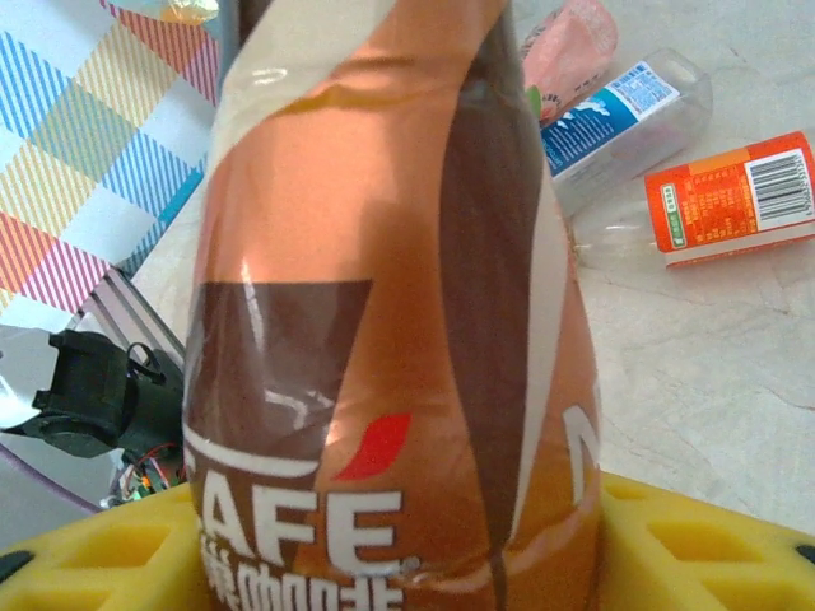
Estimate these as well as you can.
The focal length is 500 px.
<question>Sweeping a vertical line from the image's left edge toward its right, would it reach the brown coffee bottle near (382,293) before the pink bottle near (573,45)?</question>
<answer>yes</answer>
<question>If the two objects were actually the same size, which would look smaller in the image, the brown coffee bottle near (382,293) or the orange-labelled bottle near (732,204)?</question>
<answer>the orange-labelled bottle</answer>
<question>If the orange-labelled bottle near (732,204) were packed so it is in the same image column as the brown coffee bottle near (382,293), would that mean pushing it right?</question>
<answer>no</answer>
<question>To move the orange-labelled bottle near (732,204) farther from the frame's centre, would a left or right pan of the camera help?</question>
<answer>left</answer>
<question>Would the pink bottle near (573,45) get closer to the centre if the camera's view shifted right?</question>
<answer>yes</answer>
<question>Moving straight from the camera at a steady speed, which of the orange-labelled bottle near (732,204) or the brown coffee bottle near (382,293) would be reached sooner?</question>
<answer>the brown coffee bottle</answer>
